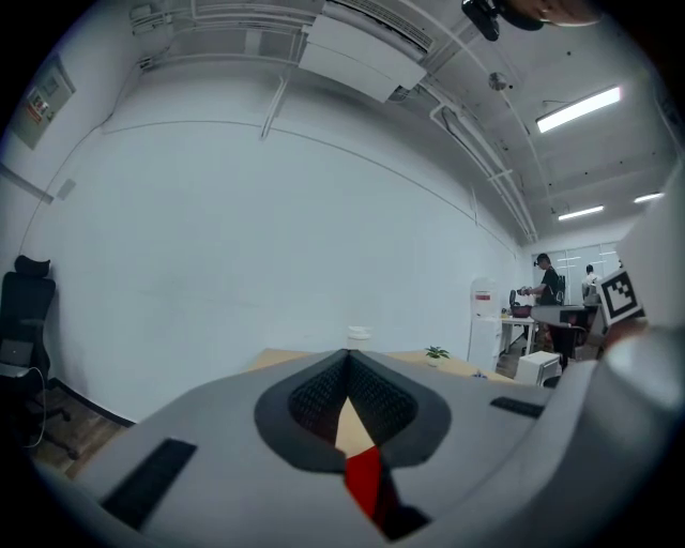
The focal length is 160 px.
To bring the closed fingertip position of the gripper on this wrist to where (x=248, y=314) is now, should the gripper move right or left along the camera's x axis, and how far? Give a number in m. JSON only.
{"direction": "left", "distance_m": 0.495}

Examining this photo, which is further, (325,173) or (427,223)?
(427,223)

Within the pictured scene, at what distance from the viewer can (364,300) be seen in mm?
1011

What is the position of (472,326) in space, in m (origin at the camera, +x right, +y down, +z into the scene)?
(1.466, 0.629, 1.537)

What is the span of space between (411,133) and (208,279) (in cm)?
237.5

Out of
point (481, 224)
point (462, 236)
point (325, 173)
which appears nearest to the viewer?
point (325, 173)

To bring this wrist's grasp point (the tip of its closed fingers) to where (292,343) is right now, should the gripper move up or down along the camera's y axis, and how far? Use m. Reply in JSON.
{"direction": "down", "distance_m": 0.326}

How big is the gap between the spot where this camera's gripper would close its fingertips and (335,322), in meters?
0.85

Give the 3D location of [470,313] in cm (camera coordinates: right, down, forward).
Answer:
(145.9, 47.3, 159.0)

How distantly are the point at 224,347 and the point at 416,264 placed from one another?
1392 millimetres

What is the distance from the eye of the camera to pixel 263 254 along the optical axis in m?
0.79

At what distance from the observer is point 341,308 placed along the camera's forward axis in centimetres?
94.3

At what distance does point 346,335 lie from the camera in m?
0.94

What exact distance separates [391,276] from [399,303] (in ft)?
0.69

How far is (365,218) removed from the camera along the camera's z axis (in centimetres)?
107.1

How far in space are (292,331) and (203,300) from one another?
48.5 centimetres

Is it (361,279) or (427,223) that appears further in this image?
(427,223)

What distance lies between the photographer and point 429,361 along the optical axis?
640 millimetres

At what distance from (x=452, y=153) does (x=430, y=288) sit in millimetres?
2207

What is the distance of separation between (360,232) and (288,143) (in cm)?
78.3

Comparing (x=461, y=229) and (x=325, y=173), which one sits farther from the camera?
(x=461, y=229)

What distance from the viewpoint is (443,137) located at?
1.74 meters

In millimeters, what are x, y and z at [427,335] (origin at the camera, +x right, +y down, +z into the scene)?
(700, 538, 1245)

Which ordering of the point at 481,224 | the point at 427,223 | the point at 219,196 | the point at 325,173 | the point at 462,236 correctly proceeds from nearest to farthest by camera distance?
the point at 219,196 → the point at 325,173 → the point at 427,223 → the point at 462,236 → the point at 481,224

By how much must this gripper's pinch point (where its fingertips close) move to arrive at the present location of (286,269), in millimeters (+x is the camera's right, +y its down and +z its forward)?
(-323, -72, 721)

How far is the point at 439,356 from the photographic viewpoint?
0.63 metres

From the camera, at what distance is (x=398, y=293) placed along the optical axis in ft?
3.72
